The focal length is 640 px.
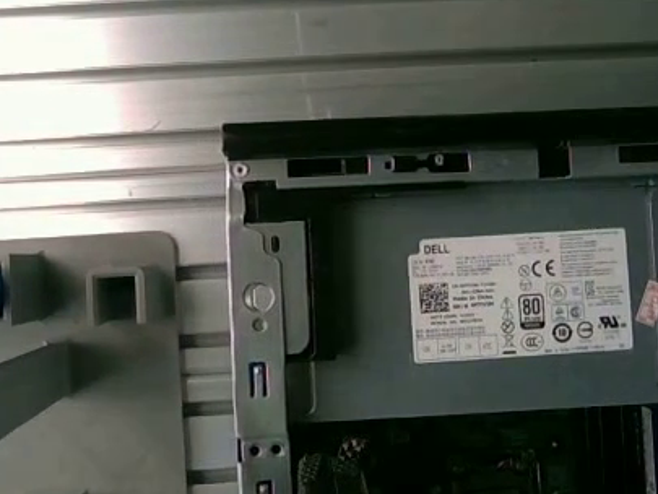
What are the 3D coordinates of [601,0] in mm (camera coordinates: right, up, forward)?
(164, 148, 390)

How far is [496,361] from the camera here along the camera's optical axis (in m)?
0.225

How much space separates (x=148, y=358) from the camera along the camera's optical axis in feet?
1.194

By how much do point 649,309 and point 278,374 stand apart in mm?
131

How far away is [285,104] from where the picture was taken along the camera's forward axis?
0.376 meters

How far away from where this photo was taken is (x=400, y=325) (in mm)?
223

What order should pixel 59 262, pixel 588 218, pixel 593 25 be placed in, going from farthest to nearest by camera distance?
pixel 593 25 → pixel 59 262 → pixel 588 218

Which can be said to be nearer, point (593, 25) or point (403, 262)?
point (403, 262)

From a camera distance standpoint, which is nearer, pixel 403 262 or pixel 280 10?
pixel 403 262

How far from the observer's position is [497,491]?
363 mm

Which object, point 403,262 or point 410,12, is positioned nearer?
point 403,262

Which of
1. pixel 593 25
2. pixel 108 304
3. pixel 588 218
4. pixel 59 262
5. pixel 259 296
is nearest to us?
pixel 259 296

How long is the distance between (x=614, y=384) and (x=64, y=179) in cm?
30.1

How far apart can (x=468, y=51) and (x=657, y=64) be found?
115mm

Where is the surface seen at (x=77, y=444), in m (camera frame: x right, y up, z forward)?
(-0.143, -0.112, 0.360)

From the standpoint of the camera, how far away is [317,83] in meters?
0.377

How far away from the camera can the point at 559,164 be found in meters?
0.219

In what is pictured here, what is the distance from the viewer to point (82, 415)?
0.360 m

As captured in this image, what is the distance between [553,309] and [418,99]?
0.190 m

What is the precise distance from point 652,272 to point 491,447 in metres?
0.172

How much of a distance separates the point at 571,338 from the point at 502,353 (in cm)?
2.4

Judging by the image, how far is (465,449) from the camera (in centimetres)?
36.4

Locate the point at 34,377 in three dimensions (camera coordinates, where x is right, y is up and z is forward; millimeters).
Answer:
(-144, -64, 308)
